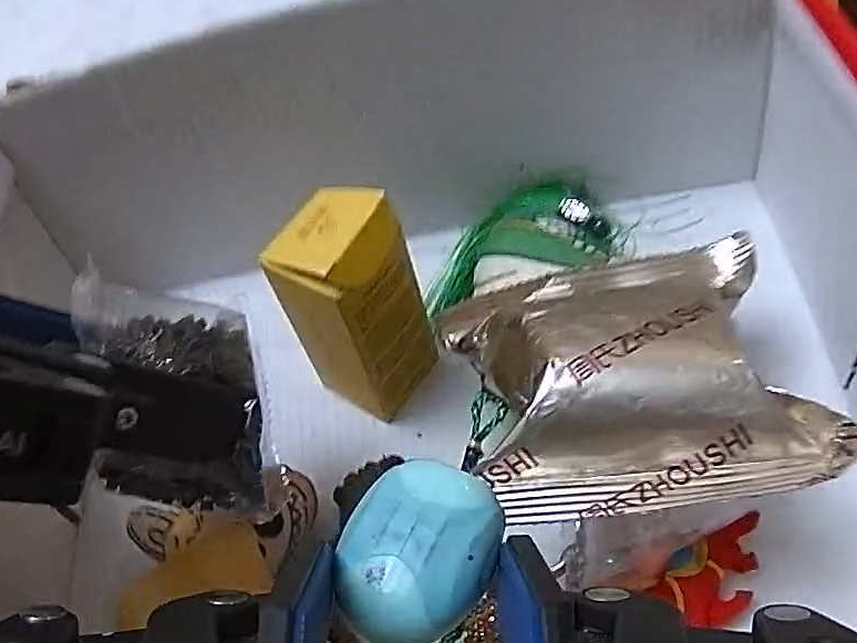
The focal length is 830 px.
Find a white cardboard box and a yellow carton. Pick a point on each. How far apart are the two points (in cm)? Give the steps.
White cardboard box: at (378, 68), depth ≈ 25.8 cm
Yellow carton: at (355, 299), depth ≈ 22.8 cm
Offset across the image ≈ 7.8 cm
Depth offset = 25.8 - 22.8 = 3.0 cm
Distance = √(offset across the image² + depth offset²) = √(7.8² + 3.0²) = 8.4 cm
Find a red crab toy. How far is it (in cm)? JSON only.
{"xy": [710, 566], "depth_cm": 21.5}
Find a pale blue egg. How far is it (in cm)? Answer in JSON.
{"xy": [417, 552], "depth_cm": 12.3}
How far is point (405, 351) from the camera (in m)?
0.26
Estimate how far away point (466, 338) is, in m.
0.23
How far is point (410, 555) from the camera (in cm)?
12.3
